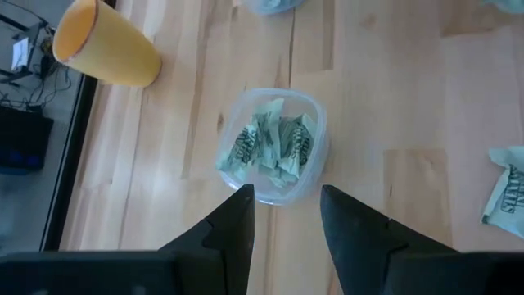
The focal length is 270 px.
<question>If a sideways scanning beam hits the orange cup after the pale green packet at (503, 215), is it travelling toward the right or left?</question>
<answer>Left</answer>
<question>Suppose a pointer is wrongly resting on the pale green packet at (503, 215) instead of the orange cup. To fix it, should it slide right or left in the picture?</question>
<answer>Left</answer>
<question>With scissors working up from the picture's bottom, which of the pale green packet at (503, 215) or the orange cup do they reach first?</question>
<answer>The pale green packet</answer>
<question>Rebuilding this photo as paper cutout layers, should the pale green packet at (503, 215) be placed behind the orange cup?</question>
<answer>No</answer>
